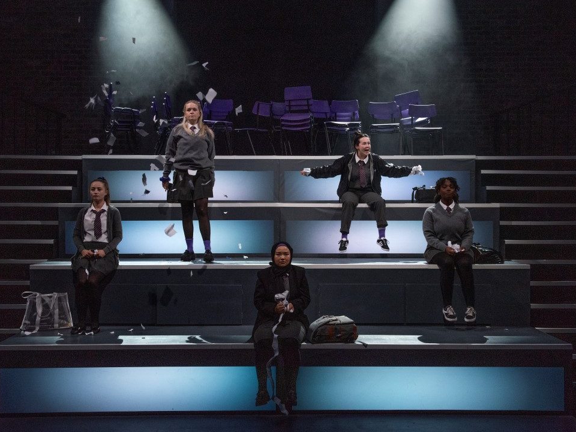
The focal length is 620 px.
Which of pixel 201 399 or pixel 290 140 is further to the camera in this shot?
pixel 290 140

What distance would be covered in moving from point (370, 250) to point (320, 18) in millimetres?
4806

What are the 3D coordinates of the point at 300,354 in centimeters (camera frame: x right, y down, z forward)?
(8, 88, 391)

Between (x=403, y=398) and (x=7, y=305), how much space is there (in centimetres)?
296

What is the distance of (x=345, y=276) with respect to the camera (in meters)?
4.64

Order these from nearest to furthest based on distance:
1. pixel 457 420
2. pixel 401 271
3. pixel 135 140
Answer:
pixel 457 420 < pixel 401 271 < pixel 135 140

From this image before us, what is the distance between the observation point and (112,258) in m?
4.44

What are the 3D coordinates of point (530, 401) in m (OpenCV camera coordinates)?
(1.53, 1.17, 3.94)

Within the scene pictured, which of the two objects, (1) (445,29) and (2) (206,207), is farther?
(1) (445,29)

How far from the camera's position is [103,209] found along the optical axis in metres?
4.49

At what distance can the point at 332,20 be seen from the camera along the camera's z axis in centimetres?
908

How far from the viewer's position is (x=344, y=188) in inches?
212

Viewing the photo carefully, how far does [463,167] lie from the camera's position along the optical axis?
5.92 meters

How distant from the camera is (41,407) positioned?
12.7ft

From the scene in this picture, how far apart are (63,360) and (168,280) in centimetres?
99

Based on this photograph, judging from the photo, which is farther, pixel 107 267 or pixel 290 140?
pixel 290 140

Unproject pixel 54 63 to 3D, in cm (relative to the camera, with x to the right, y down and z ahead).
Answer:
(-330, -215, 872)

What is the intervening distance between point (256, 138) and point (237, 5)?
1988 mm

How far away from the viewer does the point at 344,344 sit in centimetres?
394

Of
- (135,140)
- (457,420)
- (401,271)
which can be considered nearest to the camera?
(457,420)

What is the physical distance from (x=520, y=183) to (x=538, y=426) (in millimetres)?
2824

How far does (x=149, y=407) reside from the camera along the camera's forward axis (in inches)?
154

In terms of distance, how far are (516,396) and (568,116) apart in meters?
4.64
